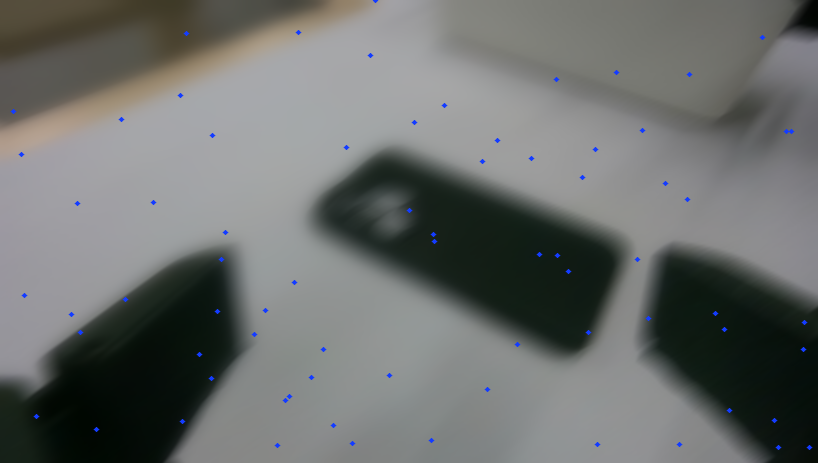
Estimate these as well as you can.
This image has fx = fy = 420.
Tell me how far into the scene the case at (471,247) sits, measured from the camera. 22.9 centimeters
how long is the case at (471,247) 16.5 centimeters
